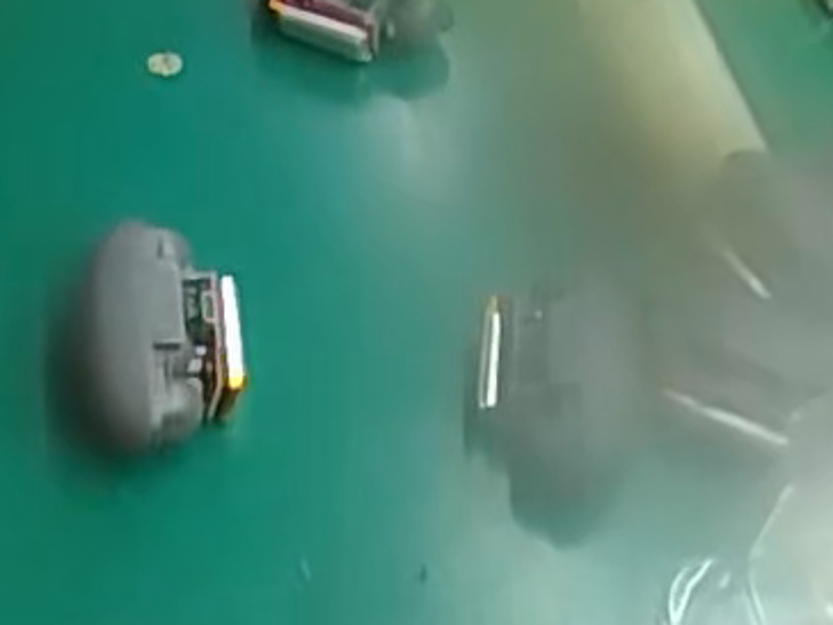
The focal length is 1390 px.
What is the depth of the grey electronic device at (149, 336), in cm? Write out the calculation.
Endpoints: (142, 222), (142, 453)
Physical size ~ 5.9 cm
Size in the image = 453 - 222 = 231 px
Depth = focal length * physical size / size in the image = 1390 * 5.9 / 231 = 35.5 cm
